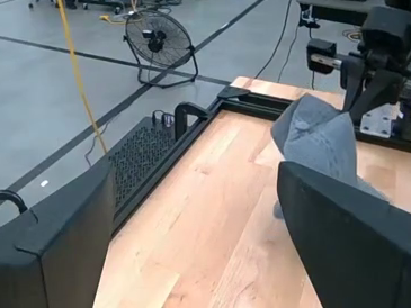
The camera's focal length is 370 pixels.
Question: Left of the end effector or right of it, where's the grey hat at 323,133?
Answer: right

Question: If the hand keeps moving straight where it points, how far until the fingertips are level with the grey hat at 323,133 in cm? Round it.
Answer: 28 cm

